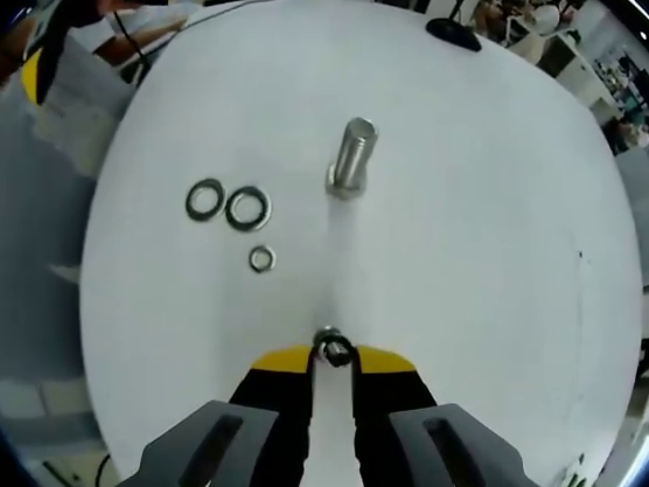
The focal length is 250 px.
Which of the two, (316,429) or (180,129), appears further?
(180,129)

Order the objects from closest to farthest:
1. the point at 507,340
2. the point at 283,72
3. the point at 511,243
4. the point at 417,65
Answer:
the point at 507,340, the point at 511,243, the point at 283,72, the point at 417,65

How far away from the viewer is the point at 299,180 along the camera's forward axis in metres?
0.182

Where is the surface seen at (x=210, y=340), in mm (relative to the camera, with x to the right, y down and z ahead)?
(-79, 68, 150)

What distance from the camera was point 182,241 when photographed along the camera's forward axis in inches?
6.48

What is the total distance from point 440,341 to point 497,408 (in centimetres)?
11.1

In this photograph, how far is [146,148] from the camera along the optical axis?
0.591ft

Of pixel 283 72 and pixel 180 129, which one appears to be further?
pixel 283 72

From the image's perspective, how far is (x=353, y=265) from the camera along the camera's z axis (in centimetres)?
17.0

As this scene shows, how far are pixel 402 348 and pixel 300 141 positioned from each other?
17.8cm

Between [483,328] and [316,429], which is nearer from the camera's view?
[316,429]

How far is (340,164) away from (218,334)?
5.57 inches

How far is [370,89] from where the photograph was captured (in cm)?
21.3

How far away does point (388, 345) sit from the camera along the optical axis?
0.522 feet

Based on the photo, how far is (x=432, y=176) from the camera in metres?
0.193

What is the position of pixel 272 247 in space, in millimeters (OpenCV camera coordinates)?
(-36, 2, 169)

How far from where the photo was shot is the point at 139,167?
0.575 ft

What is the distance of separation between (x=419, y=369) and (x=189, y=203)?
215 millimetres

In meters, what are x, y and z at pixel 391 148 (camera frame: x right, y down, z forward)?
(0.058, -0.081, 0.196)

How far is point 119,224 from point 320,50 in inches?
11.02

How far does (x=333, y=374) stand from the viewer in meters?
0.151

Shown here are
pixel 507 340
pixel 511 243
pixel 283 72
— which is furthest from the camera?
pixel 283 72

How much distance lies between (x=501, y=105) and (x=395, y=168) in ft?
0.754
